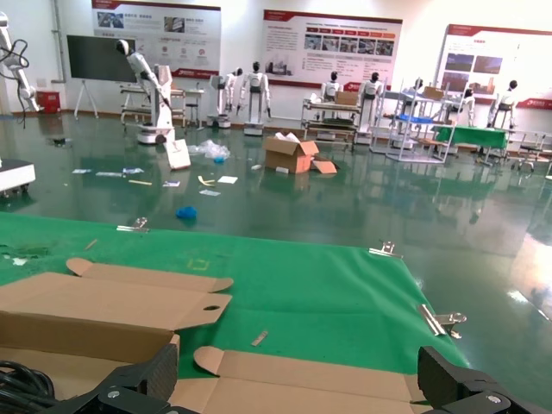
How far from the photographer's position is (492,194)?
14.382ft

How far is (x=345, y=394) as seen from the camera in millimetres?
399

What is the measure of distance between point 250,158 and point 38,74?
15.990 ft

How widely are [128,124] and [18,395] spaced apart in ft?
23.451

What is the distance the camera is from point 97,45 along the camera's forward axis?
6.504m

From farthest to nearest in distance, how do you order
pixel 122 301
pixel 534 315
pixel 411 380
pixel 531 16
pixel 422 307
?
1. pixel 531 16
2. pixel 534 315
3. pixel 422 307
4. pixel 122 301
5. pixel 411 380

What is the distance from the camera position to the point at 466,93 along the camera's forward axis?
609.7 cm

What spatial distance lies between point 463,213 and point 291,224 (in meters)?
1.990

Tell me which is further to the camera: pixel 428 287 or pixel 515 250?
pixel 515 250

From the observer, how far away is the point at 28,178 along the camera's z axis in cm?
273.8

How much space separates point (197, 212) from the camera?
111.93 inches

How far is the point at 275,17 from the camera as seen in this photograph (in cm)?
633.4

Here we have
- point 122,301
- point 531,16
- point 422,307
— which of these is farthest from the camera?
point 531,16

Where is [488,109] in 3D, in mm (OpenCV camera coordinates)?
(3898, -1856, 6187)

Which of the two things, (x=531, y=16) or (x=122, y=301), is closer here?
(x=122, y=301)

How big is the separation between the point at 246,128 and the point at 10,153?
13.193ft

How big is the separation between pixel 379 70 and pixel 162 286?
264.71 inches

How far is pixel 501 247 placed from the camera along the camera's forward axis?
9.307ft

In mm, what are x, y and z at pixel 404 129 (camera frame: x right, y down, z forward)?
(2294, -1447, 6122)

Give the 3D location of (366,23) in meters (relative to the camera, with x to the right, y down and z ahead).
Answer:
(1.635, -3.408, 6.148)

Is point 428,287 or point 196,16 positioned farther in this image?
point 196,16

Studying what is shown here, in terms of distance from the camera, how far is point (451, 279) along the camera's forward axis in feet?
7.473

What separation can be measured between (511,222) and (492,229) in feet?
1.368
